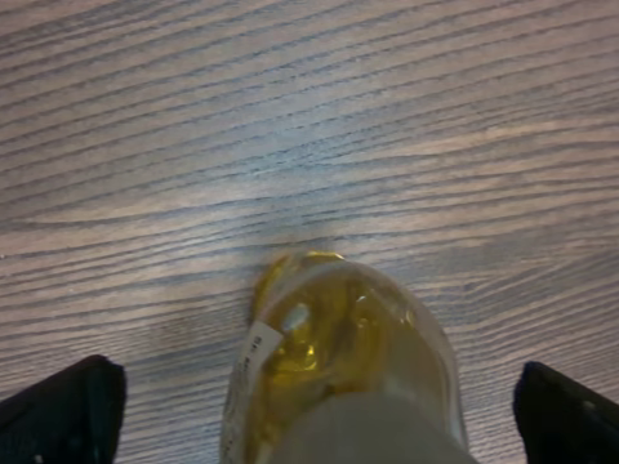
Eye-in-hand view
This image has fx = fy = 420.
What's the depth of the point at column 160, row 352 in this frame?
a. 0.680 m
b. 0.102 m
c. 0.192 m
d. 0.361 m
c
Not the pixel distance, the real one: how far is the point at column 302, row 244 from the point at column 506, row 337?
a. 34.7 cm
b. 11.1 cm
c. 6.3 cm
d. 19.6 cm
b
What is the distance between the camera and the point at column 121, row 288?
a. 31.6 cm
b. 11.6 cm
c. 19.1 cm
c
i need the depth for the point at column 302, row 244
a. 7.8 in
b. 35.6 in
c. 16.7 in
a
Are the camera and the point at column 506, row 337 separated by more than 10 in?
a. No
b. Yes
a
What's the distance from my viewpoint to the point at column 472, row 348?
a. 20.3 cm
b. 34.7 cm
a
